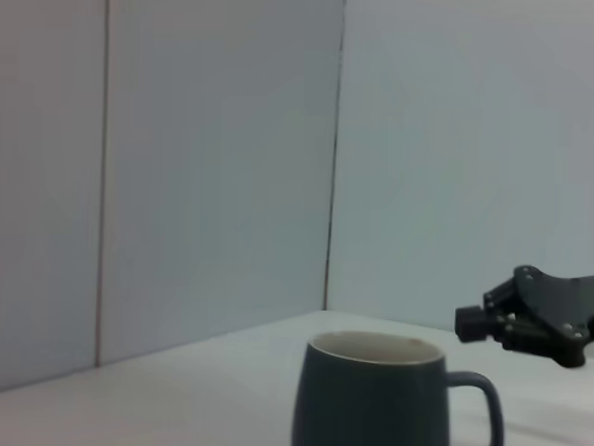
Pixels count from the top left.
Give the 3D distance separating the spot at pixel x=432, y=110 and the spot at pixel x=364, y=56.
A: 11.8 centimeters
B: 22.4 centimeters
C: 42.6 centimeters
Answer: A
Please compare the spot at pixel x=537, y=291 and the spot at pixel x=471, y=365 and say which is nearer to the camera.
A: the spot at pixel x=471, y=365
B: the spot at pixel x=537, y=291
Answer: B
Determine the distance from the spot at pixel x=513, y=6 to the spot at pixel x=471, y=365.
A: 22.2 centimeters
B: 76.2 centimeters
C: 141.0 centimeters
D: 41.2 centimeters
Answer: D
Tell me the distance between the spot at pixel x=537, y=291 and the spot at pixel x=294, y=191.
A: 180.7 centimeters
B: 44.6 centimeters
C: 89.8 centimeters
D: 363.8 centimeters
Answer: B
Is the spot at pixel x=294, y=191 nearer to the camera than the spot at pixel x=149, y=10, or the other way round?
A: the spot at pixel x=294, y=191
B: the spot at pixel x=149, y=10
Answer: B
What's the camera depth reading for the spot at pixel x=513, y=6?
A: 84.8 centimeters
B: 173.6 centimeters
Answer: A
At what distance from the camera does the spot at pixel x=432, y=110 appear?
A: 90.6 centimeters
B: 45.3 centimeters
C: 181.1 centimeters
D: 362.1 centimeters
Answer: A
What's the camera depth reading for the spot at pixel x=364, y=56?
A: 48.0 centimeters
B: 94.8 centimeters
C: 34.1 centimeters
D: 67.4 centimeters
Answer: B
